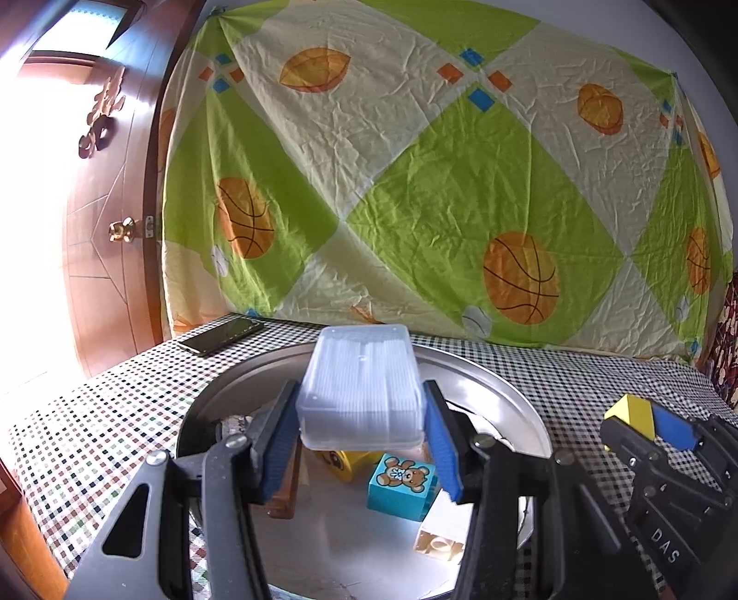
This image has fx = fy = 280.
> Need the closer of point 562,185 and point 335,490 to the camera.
point 335,490
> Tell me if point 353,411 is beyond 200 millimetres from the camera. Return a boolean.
false
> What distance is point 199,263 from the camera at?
550 millimetres
